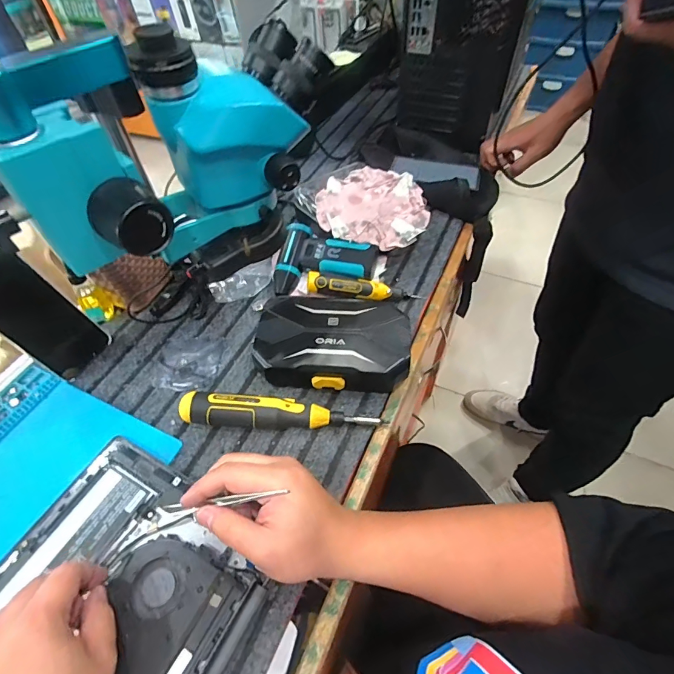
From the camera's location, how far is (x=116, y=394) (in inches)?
19.26

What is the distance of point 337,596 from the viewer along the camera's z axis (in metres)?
0.356

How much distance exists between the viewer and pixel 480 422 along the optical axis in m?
1.259

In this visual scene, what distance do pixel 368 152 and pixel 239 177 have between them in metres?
0.477

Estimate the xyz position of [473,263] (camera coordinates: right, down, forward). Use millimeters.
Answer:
(250, -135, 723)

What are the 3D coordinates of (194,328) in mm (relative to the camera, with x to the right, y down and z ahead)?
(-199, -11, 550)

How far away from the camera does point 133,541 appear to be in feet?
1.234

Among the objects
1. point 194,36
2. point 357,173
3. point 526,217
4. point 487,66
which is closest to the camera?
point 357,173

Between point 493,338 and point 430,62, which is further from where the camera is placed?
point 493,338

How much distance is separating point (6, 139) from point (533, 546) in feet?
1.603

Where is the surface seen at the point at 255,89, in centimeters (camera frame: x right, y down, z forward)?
(-7.3, -22.3, 35.5)

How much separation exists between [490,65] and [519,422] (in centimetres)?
92.8

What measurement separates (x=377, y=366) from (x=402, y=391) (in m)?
0.059

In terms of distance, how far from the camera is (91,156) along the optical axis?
11.31 inches

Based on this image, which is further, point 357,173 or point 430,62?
point 430,62

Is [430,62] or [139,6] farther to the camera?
[139,6]

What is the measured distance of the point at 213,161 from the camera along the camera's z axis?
0.346m

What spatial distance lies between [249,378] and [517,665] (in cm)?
36.9

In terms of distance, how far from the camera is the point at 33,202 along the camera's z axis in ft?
0.920

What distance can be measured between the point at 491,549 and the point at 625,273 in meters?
0.433

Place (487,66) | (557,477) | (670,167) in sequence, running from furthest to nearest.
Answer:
(557,477)
(487,66)
(670,167)

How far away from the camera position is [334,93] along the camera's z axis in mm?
1093

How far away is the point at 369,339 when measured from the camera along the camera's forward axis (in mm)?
471
